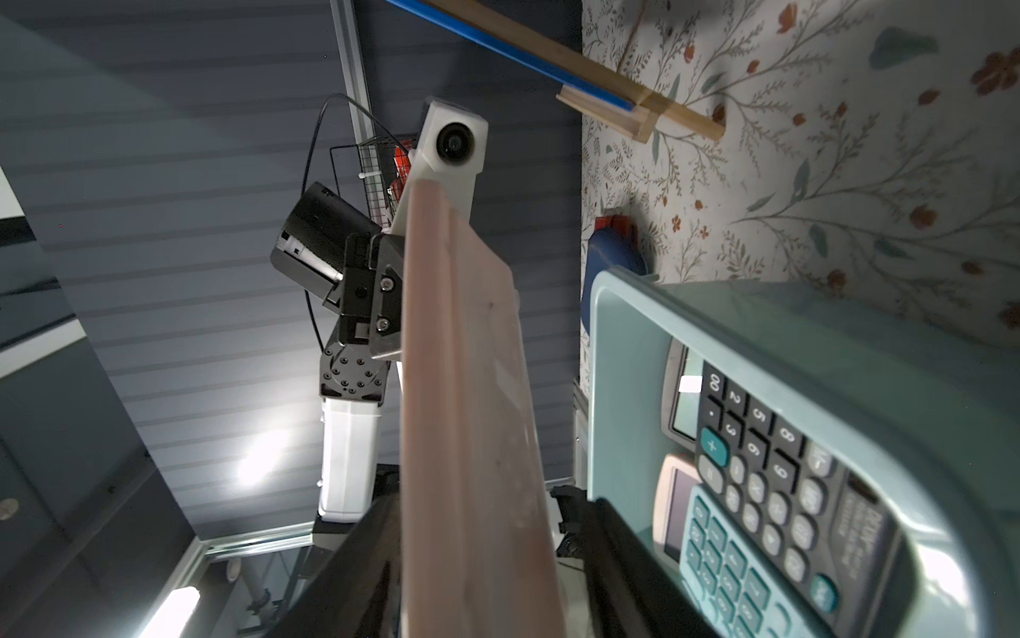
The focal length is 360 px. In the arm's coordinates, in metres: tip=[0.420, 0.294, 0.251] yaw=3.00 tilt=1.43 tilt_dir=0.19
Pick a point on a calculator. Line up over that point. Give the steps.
Calculator: at (809, 514)
Where the gripper would land: (828, 463)
Offset right in the picture: about -0.006 m
Offset up in the picture: about -0.091 m
Picture right, in the arm's axes = (cos(yaw), sin(yaw)) = (cos(3.00), sin(3.00)) = (-0.990, 0.141)
Picture up, in the arm's axes = (-sin(yaw), cos(yaw)) = (-0.141, -0.990)
Move = offset right * picture right + offset up * picture up = -0.006 * (-0.990, 0.141) + (-0.091) * (-0.141, -0.990) = (0.019, 0.089) m
New position = tip + move = (0.420, 0.294) + (0.019, 0.089) = (0.439, 0.383) m
Distance to move = sqrt(0.019^2 + 0.089^2) = 0.091 m
Lined up before the move (within 0.02 m)? 0.091 >= 0.02, so no
